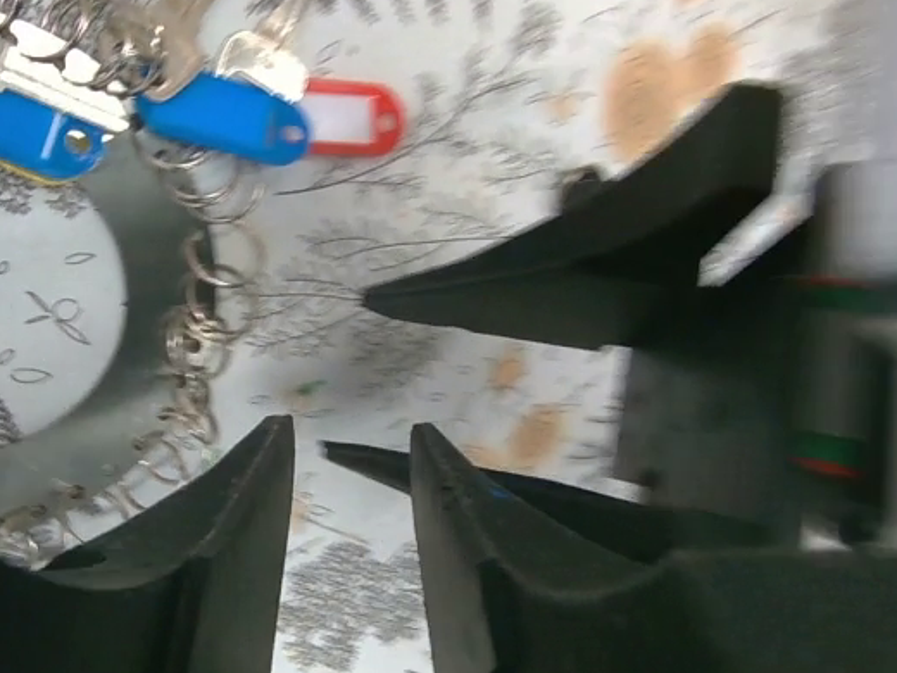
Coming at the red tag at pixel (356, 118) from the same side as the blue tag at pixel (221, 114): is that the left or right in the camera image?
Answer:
left
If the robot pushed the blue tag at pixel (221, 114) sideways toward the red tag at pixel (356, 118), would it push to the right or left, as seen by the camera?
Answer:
right
